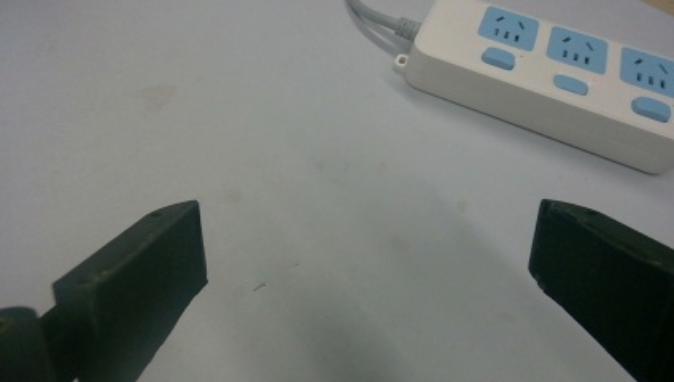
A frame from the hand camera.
The camera depth at pixel (290, 38) is 24.5 cm.
The picture puts pixel (546, 123) at a depth of 20.3 cm.
The picture puts pixel (24, 183) at a depth of 17.8 cm.
In this image, the depth of pixel (159, 231) is roughly 7.3 cm.
By my estimate, pixel (131, 202) is 17.6 cm from the camera.
Seen from the camera, pixel (255, 306) lies further off than pixel (92, 269) by about 9.3 cm.
